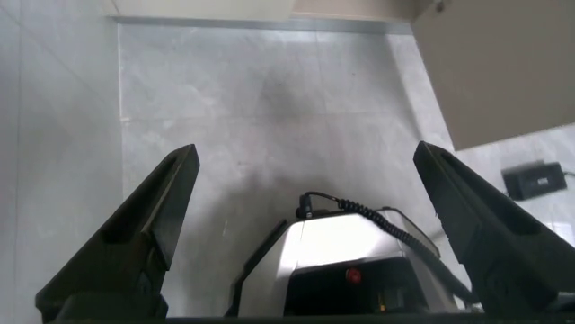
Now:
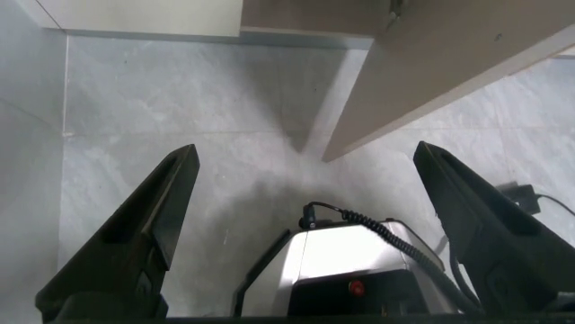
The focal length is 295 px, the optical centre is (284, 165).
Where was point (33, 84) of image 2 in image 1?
[100, 69]
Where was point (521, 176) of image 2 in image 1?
[547, 155]
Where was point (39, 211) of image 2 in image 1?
[110, 192]
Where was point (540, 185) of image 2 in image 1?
[564, 163]
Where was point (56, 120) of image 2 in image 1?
[115, 105]
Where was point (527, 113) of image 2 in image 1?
hidden
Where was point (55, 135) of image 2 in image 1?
[115, 120]
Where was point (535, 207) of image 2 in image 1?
[562, 184]
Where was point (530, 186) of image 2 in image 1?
[557, 164]
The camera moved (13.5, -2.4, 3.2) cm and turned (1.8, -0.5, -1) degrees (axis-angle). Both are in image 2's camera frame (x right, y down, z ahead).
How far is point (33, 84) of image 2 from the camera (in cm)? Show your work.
Same point in image 1: (100, 69)
Lens distortion: small
Corrected for the turn = (100, 69) rotated by (-1.8, 0.5, 1) degrees = (107, 77)
Disparity in x = 107 - 33 = 74 px
Pixels from centre = 107 - 284 = -177 px
Depth = (focal length * move right - pixels from centre * move ahead) / disparity = (295 * 13.5 - (-177) * 3.2) / 74 = (3982.5 - (-566.4)) / 74 = 4548.9 / 74 = 61.5 cm
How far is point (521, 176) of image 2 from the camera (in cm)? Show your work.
Same point in image 1: (547, 155)
Lens distortion: too large to triangulate
Estimated depth ≈ 100.4 cm
